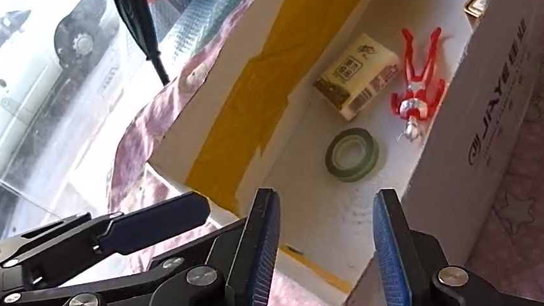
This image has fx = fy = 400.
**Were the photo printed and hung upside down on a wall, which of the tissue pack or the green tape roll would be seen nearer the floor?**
The tissue pack.

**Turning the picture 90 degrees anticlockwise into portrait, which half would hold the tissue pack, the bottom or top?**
Top.

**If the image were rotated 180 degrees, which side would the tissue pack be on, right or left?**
Left.

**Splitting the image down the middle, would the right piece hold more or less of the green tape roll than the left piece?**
More.

